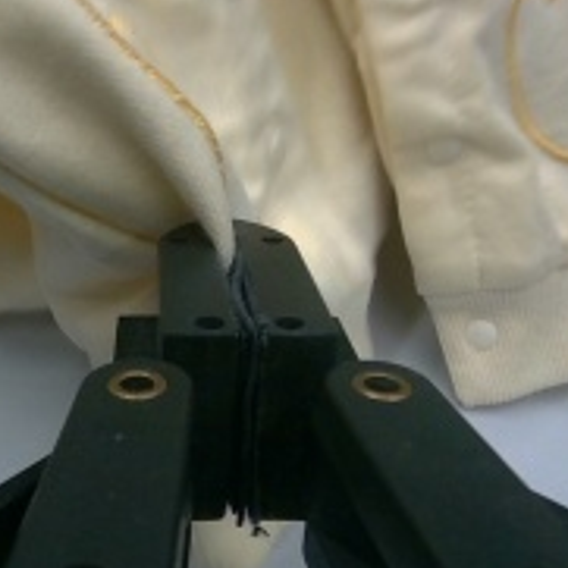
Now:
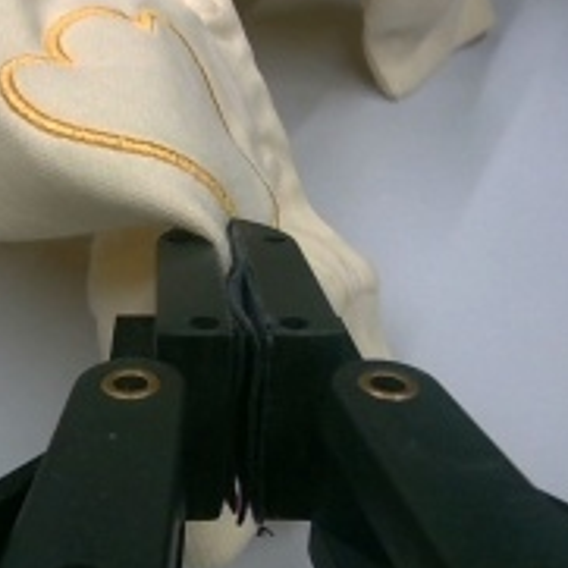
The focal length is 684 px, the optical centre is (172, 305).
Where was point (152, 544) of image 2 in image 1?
on the gripper
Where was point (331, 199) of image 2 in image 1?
hidden
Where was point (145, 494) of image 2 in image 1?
on the gripper
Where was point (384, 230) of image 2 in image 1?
out of view
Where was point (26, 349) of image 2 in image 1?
out of view
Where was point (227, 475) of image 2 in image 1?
on the gripper
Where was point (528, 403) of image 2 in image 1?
out of view
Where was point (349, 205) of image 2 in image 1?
out of view
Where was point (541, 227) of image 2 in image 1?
out of view
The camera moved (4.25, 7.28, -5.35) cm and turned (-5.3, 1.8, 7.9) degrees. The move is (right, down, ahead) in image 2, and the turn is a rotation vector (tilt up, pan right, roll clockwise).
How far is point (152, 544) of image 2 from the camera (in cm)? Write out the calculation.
In image 1: it moves with the camera, so can't triangulate
Estimated depth ≈ 5.5 cm
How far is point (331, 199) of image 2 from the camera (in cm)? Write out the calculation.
In image 1: hidden, so can't triangulate
Estimated depth ≈ 23.4 cm
